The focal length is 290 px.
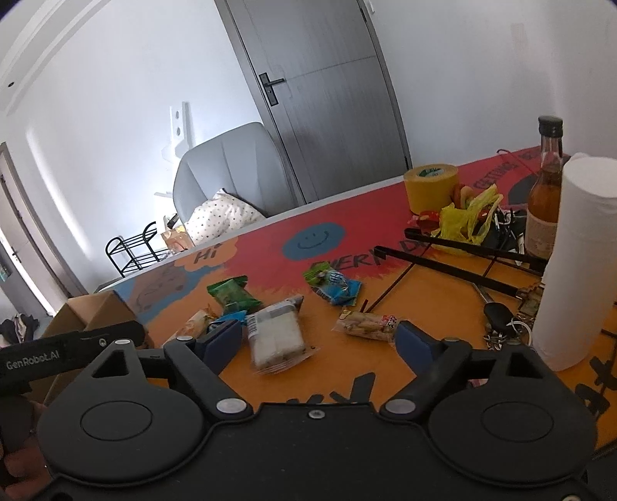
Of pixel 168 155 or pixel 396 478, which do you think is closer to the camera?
pixel 396 478

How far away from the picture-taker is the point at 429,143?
1384 millimetres

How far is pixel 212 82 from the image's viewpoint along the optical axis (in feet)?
5.103

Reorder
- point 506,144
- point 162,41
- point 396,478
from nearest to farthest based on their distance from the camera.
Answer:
1. point 396,478
2. point 506,144
3. point 162,41

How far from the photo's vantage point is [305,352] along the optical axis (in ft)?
0.796

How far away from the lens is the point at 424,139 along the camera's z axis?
4.744 ft

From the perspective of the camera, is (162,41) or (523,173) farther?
(162,41)

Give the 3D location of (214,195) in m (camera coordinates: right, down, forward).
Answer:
(-0.397, -0.232, 1.058)

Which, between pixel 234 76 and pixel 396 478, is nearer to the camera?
pixel 396 478

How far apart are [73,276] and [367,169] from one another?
2960mm

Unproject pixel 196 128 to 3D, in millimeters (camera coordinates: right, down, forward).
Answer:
(-820, -864, 1711)

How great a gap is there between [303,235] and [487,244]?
0.267 metres

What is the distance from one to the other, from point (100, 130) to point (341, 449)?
99.78 inches

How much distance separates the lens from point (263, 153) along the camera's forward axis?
3.175 feet

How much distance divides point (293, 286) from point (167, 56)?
1.998 meters

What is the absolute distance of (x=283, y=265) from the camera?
0.396 meters

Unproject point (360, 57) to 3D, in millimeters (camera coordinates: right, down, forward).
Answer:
(279, -1250, 1503)

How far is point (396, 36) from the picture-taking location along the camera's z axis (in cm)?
113.1

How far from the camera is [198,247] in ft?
1.830

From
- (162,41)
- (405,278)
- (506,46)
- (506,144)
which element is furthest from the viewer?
(162,41)

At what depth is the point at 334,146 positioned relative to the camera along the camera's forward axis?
183.9 centimetres

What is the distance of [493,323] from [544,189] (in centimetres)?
13.5

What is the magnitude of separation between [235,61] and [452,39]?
4.504 feet
